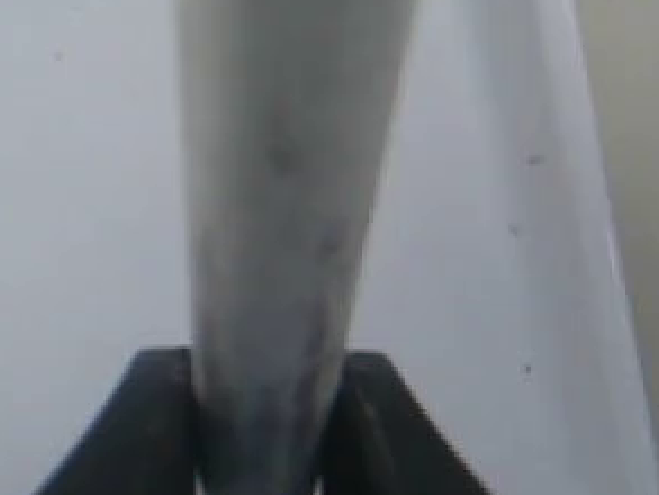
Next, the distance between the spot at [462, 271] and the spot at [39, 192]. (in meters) 0.090 meters.
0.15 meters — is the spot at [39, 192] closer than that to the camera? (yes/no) No.
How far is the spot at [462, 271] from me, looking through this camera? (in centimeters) 23.4 centimeters.
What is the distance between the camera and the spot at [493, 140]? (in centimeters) 21.9 centimeters.
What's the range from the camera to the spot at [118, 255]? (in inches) 9.2 inches.
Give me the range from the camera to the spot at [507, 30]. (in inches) 8.2 inches.
